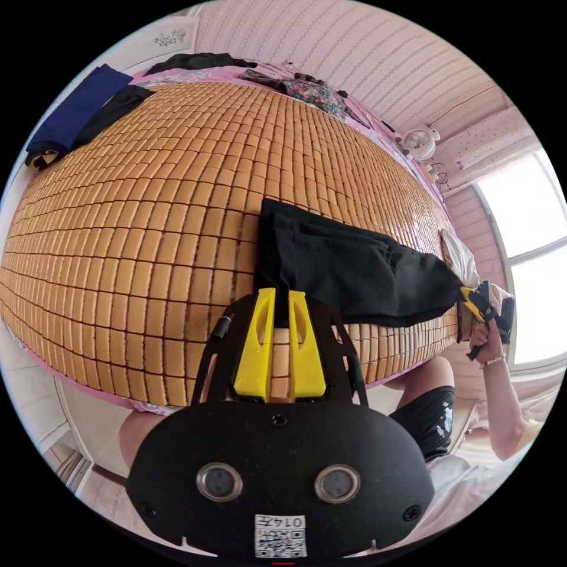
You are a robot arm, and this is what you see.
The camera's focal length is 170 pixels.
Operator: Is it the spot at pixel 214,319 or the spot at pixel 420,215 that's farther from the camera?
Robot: The spot at pixel 420,215
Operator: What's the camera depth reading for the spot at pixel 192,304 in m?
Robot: Approx. 0.159 meters
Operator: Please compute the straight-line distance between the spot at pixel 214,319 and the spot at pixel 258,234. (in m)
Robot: Approx. 0.114 meters
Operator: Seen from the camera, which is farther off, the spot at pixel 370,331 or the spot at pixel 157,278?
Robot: The spot at pixel 370,331
